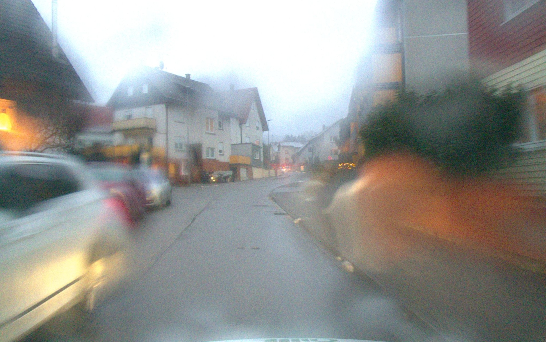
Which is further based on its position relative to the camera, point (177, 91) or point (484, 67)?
point (177, 91)

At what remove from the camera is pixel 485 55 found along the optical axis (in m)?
11.1

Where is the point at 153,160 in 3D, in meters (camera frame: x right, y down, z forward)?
(-10.95, -0.63, 40.68)

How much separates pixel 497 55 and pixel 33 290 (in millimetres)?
10573

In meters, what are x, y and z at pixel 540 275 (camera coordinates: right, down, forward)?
(3.44, 1.33, 6.00)

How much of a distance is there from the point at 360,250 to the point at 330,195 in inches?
530

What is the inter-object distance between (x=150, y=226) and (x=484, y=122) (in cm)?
864

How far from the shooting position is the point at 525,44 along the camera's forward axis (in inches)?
377

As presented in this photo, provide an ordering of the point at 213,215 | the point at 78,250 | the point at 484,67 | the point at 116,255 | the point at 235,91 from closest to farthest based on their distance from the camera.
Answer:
the point at 78,250, the point at 116,255, the point at 484,67, the point at 213,215, the point at 235,91

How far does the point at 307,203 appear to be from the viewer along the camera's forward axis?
65.0ft

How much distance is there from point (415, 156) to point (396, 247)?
9.75 ft

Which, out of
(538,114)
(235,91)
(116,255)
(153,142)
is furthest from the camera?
(235,91)

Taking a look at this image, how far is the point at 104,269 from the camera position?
4.72 m

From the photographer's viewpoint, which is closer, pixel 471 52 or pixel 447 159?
pixel 447 159

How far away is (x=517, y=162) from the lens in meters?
8.55

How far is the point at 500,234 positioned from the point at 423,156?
354 cm

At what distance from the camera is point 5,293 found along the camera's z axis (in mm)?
3082

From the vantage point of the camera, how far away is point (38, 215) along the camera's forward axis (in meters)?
3.43

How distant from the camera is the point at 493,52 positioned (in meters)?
10.9

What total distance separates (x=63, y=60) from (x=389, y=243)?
16.8 metres

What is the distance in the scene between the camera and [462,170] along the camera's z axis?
8667 millimetres

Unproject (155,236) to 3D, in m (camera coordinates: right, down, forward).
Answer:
(-2.87, 1.53, 10.81)

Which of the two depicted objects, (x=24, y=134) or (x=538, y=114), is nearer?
(x=538, y=114)
